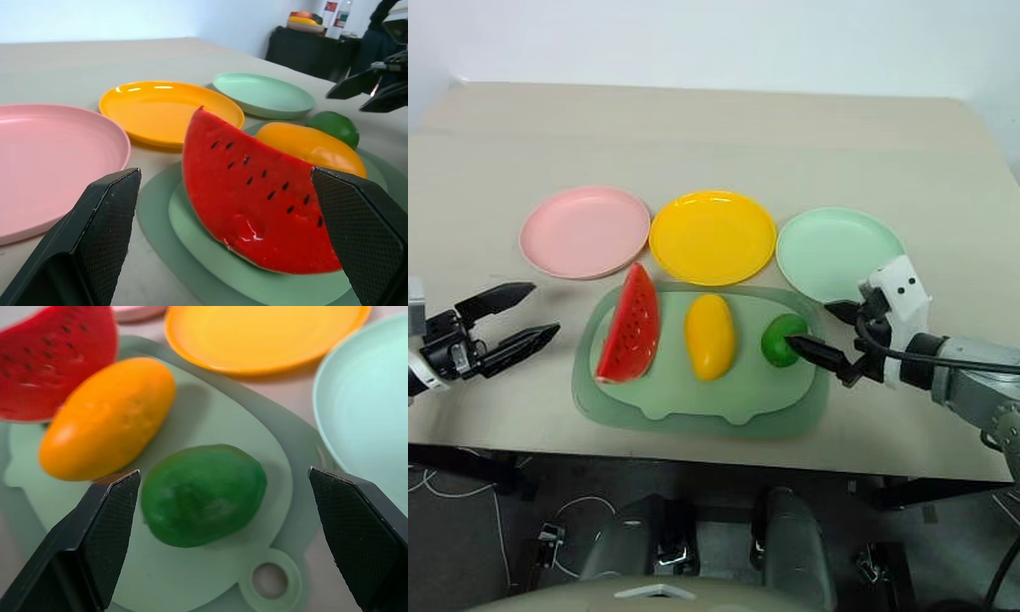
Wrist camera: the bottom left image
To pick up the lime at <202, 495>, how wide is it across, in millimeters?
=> Around 69mm.
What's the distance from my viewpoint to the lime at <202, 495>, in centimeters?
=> Around 12.1cm.
